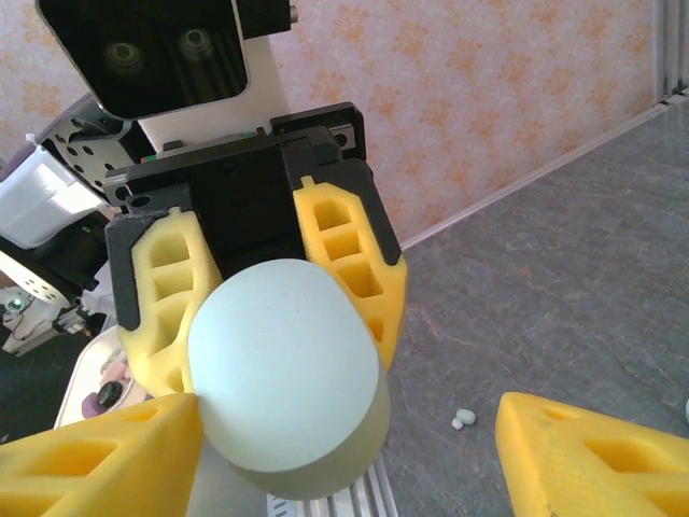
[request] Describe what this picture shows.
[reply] A black and white robot gripper with yellow ridged fingers holds a rounded, pale-topped object above a grey marbled surface, with another pair of yellow fingers in the foreground and a floral wallpapered wall behind.
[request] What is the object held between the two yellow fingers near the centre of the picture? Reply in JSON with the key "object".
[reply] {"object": "rounded container with a pale blue lid"}
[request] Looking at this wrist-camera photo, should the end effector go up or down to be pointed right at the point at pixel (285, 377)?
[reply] up
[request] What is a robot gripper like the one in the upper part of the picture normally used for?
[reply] It is normally used to grasp, hold and move objects.
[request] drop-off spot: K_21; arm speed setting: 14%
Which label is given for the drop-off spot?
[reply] The drop-off spot is labelled K_21.
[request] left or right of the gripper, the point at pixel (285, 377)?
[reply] left
